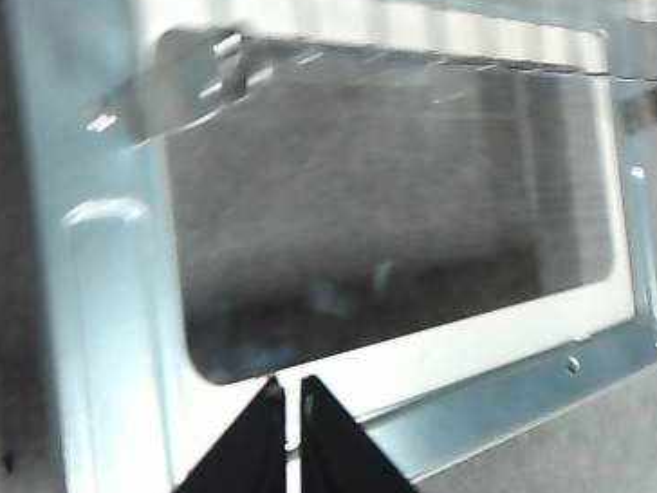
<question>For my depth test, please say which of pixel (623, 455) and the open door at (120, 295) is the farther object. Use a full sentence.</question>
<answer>Of the pair pixel (623, 455) and the open door at (120, 295), the one farther out is pixel (623, 455).</answer>
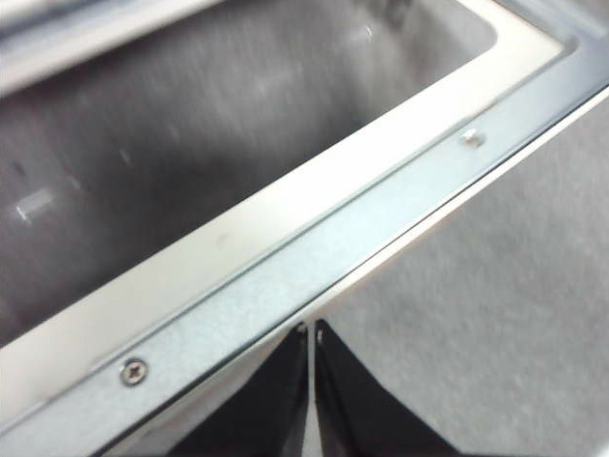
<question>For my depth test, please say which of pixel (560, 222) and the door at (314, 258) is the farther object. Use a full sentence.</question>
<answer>Of the pair pixel (560, 222) and the door at (314, 258), the one farther out is pixel (560, 222).</answer>
